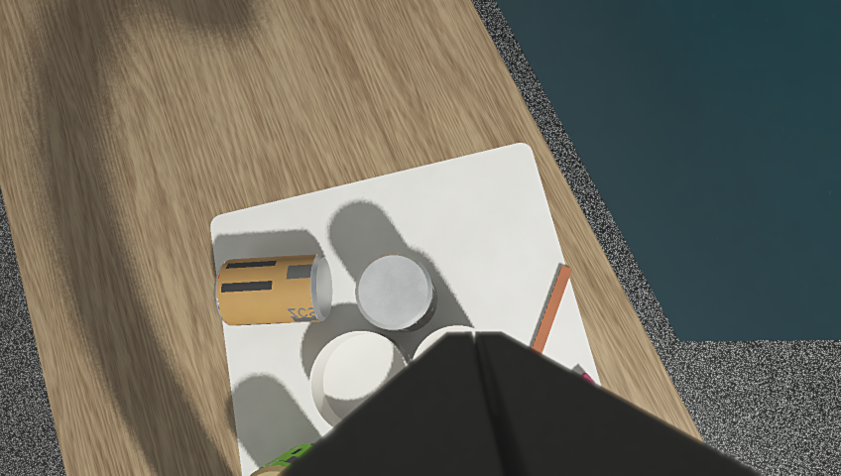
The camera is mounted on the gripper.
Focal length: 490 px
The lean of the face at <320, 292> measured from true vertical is 1 deg.
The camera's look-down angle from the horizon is 77 deg.
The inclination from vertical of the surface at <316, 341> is 90 deg.
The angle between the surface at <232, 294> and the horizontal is 10 deg.
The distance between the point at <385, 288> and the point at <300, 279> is 10.3 cm.
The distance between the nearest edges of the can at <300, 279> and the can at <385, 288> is 4.8 cm.
